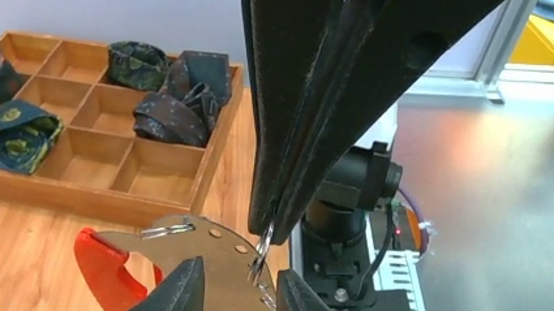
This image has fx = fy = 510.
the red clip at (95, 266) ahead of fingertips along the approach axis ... 2.5 cm.
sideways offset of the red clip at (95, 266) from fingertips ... 5.4 cm to the left.
